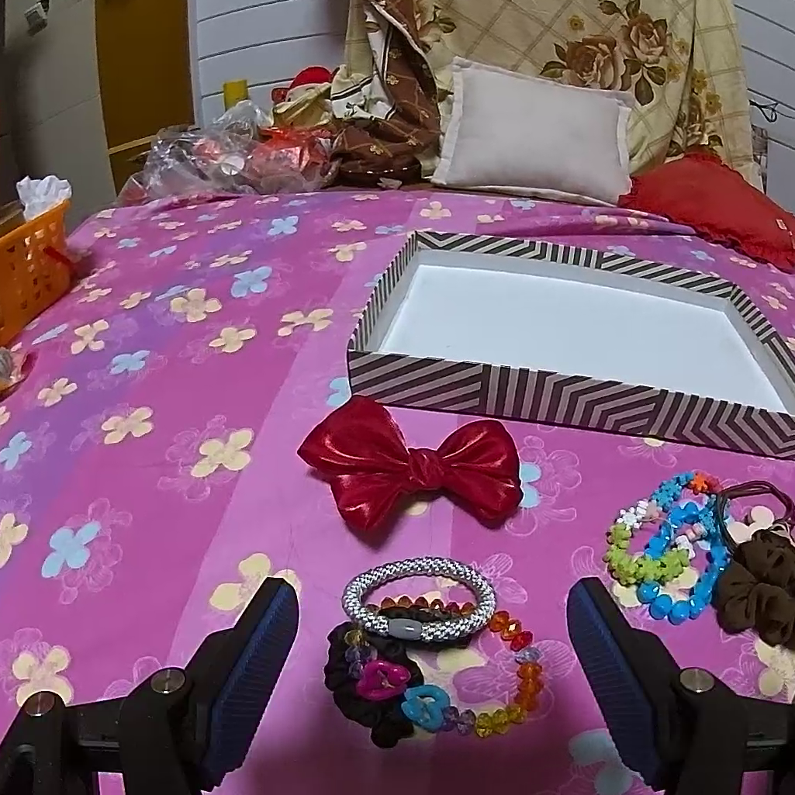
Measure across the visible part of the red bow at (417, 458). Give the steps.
Real span ≈ 10.3 cm
Edges: (312, 467), (516, 451)
Span in pixels = √((516 - 312)² + (467 - 451)²) = 205 px
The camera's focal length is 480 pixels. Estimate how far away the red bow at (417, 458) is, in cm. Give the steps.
Distance from the camera = focal length × real span / span in pixels = 480 × 10.3 / 205 = 24.1 cm
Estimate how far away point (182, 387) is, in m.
0.300
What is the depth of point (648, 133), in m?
0.814
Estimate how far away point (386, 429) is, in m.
0.233
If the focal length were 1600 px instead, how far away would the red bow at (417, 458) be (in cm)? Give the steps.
Distance from the camera = focal length × real span / span in pixels = 1600 × 10.3 / 205 = 80.4 cm
